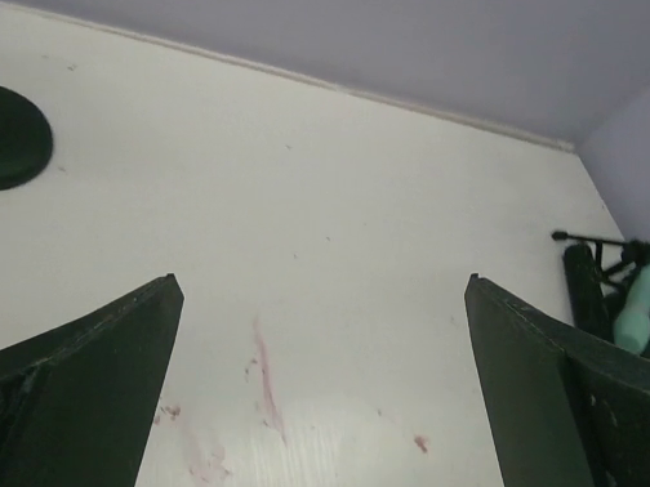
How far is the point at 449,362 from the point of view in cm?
54.1

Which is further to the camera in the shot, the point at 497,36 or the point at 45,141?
the point at 497,36

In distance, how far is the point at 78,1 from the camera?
0.545m

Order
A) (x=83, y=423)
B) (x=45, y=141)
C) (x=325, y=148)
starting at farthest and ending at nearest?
(x=325, y=148), (x=45, y=141), (x=83, y=423)

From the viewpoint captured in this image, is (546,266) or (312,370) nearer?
(312,370)

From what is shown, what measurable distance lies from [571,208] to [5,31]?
0.829m

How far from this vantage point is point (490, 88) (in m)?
0.798

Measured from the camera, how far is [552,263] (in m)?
0.728

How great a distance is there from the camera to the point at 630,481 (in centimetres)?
6.6

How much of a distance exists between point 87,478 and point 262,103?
56.4cm

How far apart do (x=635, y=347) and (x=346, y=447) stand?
432mm

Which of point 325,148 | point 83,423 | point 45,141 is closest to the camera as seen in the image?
point 83,423

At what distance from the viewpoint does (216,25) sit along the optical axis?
1.978 ft

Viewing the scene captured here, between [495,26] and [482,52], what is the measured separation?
45mm

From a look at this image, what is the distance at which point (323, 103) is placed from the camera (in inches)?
26.61

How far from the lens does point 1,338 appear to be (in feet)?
1.196

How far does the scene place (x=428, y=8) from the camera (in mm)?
640

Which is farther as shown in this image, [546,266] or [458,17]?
[546,266]

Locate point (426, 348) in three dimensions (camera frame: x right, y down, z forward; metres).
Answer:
(0.108, 0.111, 0.535)

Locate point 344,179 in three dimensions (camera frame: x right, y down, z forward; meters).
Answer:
(0.025, -0.078, 0.616)

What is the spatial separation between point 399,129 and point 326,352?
1.246ft

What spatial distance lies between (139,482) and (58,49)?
0.425 metres

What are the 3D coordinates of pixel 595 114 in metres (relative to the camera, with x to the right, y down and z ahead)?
(0.507, -0.243, 0.916)
